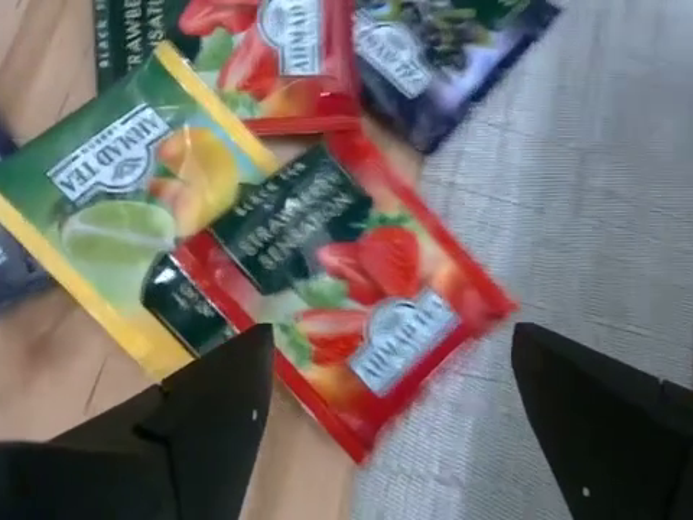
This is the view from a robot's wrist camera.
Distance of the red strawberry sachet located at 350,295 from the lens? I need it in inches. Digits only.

5.0

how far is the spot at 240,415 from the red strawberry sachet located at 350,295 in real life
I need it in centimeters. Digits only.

5.2

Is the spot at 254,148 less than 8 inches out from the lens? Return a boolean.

true

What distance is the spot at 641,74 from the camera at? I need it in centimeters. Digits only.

15.4

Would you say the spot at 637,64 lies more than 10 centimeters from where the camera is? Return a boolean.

true

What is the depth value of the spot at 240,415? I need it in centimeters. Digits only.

8.2

